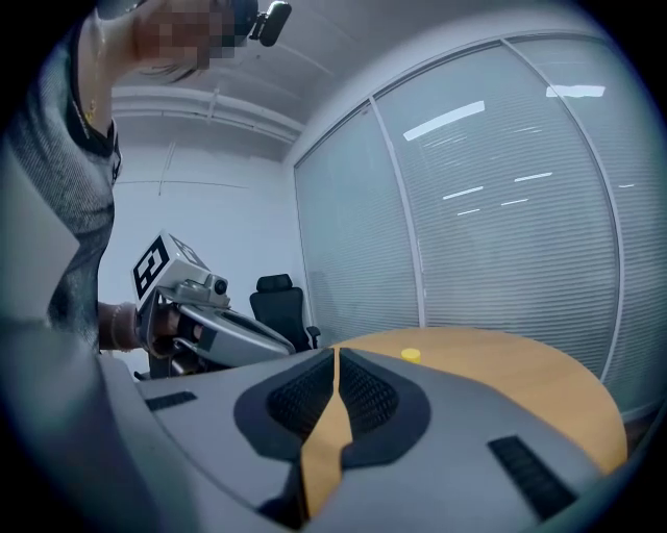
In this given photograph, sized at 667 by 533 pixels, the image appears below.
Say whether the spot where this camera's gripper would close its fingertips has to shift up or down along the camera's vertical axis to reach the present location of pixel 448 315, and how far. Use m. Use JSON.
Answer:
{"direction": "down", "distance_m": 0.203}

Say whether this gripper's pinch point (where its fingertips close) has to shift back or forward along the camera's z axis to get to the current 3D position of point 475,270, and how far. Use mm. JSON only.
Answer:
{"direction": "forward", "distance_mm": 503}

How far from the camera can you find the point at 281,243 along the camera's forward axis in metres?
1.708

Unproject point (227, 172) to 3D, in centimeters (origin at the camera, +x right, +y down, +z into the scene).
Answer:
(-118.7, -105.9, 137.8)

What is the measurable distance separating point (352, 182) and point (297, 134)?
1194mm

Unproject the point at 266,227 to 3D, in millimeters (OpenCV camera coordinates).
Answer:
(-756, -445, 1614)

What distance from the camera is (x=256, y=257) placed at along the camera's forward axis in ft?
4.995

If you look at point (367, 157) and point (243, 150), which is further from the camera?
point (243, 150)

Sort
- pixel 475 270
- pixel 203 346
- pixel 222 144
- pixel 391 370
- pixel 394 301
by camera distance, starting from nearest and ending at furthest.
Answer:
pixel 391 370 → pixel 203 346 → pixel 475 270 → pixel 394 301 → pixel 222 144

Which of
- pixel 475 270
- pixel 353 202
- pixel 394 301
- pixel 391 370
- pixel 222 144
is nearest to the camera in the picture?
pixel 391 370

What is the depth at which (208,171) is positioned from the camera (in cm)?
124.8

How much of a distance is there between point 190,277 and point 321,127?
5.873 ft

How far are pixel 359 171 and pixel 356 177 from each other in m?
0.049

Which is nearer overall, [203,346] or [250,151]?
[203,346]

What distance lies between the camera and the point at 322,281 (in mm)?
1407

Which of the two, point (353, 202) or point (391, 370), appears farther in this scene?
point (353, 202)

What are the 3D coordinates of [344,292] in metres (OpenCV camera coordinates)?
(0.072, 0.191, 1.233)

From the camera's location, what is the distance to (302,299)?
1.558 meters

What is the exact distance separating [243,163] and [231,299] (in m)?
1.536

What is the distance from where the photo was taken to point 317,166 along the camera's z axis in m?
1.343

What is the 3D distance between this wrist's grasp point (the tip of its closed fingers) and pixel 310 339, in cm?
155.7

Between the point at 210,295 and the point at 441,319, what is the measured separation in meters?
0.966

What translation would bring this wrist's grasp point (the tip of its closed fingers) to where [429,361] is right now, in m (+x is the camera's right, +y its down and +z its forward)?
(0.344, 0.282, 0.356)

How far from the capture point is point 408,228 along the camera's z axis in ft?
2.750

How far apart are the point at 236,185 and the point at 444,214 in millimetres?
1909

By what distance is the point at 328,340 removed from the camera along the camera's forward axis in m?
1.417

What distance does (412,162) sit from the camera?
77.0 cm
